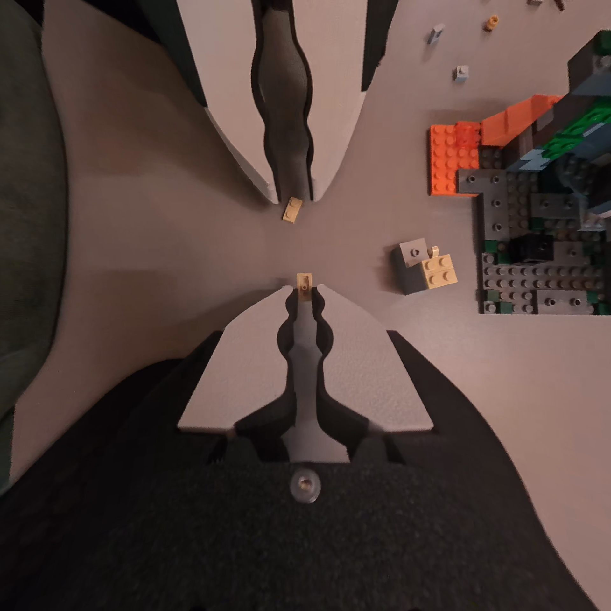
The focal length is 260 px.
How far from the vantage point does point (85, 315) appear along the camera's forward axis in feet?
0.546

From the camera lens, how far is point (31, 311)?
0.149 metres

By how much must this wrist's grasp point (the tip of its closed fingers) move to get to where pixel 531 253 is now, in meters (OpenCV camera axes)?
(0.135, -0.023, 0.009)

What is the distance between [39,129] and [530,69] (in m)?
0.332

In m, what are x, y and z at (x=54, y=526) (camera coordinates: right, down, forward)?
(-0.135, 0.119, 0.138)

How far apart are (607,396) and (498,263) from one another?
0.368 feet

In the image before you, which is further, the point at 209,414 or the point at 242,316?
the point at 242,316

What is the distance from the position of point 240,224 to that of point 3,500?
20.5cm

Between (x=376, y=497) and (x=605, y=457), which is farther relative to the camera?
(x=605, y=457)

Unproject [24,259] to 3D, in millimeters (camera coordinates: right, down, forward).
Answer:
(-159, -26, 145)

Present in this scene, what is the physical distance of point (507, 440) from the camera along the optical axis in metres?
0.165

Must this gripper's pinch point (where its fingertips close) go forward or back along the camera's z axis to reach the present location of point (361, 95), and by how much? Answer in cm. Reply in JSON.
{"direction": "back", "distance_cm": 3.5}

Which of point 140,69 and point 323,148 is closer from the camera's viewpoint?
point 323,148

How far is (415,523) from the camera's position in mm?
45

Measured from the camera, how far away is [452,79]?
0.181 meters

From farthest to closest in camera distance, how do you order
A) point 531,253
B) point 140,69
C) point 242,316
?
1. point 140,69
2. point 531,253
3. point 242,316

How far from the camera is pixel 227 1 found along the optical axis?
90 mm

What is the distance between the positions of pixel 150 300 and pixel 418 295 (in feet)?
0.581

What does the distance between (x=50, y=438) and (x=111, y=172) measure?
176 millimetres

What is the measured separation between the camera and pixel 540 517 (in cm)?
16.1

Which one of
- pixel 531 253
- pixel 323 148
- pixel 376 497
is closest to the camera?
pixel 376 497

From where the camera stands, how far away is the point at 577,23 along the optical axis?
0.185m

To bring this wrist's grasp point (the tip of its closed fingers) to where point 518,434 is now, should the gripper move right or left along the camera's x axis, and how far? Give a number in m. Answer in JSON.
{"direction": "right", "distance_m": 0.137}

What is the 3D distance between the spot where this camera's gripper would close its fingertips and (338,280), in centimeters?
3.6

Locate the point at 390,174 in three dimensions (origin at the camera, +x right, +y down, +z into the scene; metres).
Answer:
(0.059, -0.090, 0.176)

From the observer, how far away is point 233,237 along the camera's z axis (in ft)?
0.563

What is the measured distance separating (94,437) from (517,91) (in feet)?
1.155
